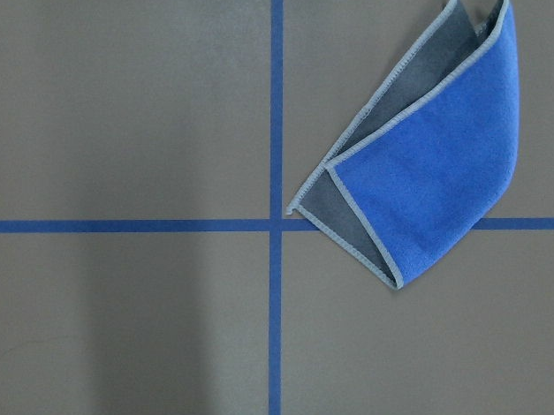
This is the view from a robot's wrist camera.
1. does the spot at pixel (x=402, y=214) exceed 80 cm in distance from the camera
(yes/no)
No
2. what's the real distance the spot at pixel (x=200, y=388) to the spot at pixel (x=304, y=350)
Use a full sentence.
The straight-line distance between the spot at pixel (x=200, y=388) and the spot at pixel (x=304, y=350) is 9.2 cm.
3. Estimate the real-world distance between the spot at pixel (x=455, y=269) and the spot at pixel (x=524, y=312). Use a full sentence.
As the crow flies, the spot at pixel (x=455, y=269) to the spot at pixel (x=524, y=312) is 7.1 cm.
